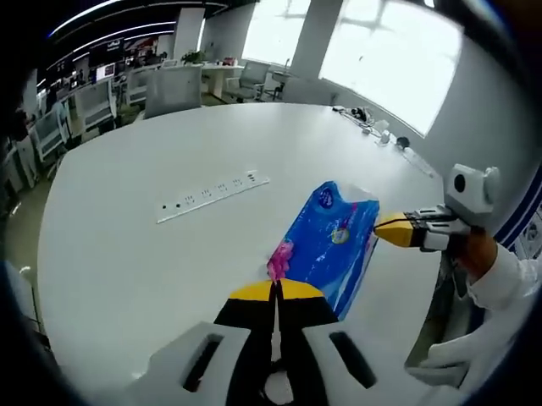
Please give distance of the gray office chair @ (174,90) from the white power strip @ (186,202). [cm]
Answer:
about 121.7cm
